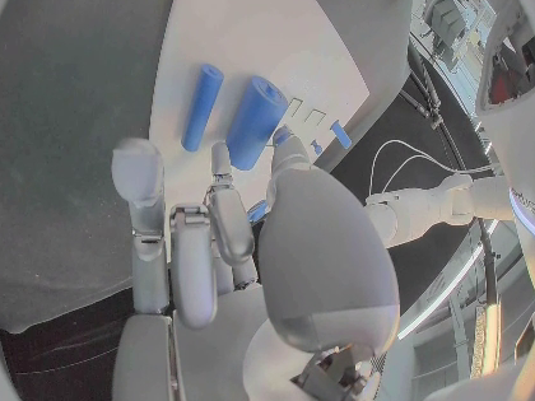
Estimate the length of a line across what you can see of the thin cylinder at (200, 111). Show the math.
Actual size ≈ 4.8 cm
Edge pixels: (190, 150), (213, 68)
Apparent size = √((213 - 190)² + (150 - 68)²) = 85 px
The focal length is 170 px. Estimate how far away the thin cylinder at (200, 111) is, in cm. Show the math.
Depth = focal length · actual size / apparent size = 170 · 4.8 / 85 = 9.6 cm
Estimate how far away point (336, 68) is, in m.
0.170
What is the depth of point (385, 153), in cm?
63.9
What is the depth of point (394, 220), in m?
0.313
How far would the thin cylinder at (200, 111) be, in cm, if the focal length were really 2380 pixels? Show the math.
Depth = focal length · actual size / apparent size = 2380 · 4.8 / 85 = 134.4 cm
